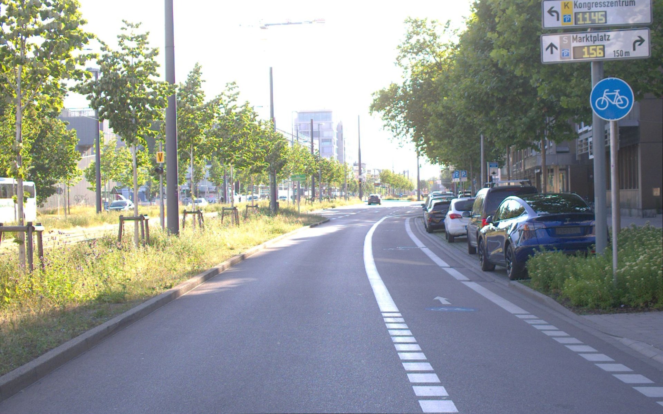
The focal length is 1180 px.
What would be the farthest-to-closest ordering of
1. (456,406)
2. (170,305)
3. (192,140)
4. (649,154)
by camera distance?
(649,154) → (192,140) → (170,305) → (456,406)

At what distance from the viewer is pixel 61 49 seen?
17396mm

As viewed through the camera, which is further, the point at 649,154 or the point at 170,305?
the point at 649,154

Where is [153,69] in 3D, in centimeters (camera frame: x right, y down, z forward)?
(-412, -311, 2773)

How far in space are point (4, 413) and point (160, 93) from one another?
19314mm

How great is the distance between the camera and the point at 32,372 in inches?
367

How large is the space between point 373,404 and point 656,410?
2017 mm

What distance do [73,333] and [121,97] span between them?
15991mm

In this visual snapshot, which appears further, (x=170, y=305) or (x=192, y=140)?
(x=192, y=140)

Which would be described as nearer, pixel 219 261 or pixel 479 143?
pixel 219 261

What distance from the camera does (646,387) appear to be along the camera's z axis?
9479 millimetres

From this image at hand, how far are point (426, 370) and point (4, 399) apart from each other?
3667mm

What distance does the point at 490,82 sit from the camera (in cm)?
3854

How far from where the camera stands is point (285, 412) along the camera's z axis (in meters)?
8.25

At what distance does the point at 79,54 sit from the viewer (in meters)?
17.6

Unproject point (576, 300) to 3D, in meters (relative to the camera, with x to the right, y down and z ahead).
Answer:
(3.66, 1.43, 17.52)

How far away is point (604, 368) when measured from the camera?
34.5 feet

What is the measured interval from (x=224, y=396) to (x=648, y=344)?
17.4ft

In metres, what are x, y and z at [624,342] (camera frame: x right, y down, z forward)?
(3.17, 1.49, 12.70)

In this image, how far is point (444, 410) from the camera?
8301 millimetres

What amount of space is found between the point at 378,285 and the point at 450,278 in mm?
2673

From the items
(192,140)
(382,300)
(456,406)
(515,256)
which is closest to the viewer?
(456,406)

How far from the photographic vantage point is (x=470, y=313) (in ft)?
51.8
